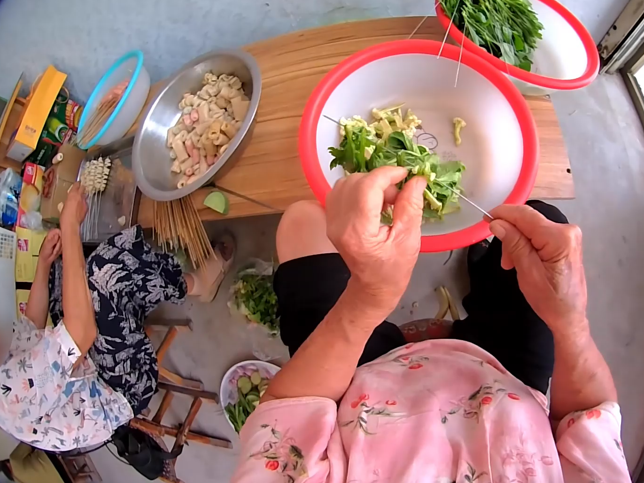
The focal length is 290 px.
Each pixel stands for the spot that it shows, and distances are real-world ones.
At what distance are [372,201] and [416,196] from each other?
41mm

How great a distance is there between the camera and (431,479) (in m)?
0.161

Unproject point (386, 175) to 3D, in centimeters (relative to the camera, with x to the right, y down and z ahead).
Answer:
(4.7, -5.0, 20.9)

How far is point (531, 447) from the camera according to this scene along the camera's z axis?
155mm

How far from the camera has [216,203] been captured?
0.590 metres

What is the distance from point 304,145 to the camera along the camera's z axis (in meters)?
0.433

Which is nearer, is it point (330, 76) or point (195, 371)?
point (330, 76)

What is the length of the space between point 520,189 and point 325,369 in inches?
13.89

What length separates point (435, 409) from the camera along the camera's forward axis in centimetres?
24.1

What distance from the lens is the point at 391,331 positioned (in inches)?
19.06

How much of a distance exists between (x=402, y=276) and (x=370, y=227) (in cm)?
5.2

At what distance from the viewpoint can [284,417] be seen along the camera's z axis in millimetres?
250

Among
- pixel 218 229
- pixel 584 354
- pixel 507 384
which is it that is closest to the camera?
pixel 584 354

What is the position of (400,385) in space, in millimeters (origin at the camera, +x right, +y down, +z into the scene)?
(86, 167, 295)

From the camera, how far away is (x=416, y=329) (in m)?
0.477

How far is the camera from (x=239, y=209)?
0.590 m

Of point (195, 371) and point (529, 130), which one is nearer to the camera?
point (529, 130)

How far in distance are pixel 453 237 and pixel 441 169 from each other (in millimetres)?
112

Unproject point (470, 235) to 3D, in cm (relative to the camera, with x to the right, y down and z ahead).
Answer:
(19.6, -0.8, 34.9)

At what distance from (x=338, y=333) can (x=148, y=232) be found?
0.634m

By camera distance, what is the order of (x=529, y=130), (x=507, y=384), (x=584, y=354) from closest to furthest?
(x=584, y=354), (x=507, y=384), (x=529, y=130)

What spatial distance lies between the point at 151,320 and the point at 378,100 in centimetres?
113.4

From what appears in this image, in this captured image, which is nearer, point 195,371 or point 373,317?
point 373,317
